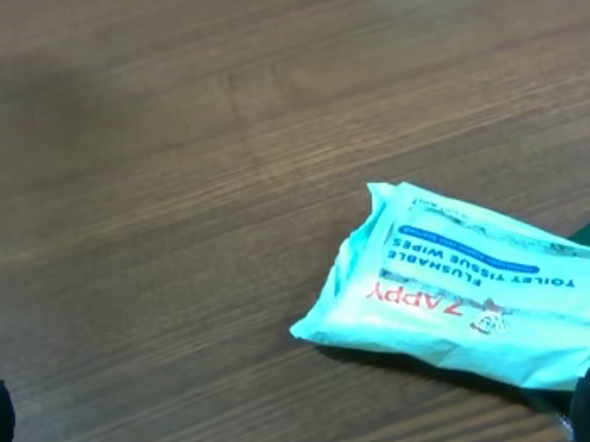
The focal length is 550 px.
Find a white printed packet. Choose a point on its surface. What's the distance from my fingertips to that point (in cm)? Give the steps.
Where the fingertips would meet: pixel (290, 399), depth ≈ 9.5 cm
White printed packet: pixel (465, 290), depth ≈ 18.2 cm
Ahead = object depth − fingertip depth = 18.2 − 9.5 = 8.7 cm
Right of the fingertips ≈ 5.7 cm
Down from the fingertips ≈ -0.5 cm
Total distance = √(ahead² + right² + down²) = √(8.7² + 5.7² + (-0.5)²) = 10.4 cm
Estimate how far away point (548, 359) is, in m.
0.170
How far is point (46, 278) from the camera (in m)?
0.248
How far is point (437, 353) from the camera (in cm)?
18.1
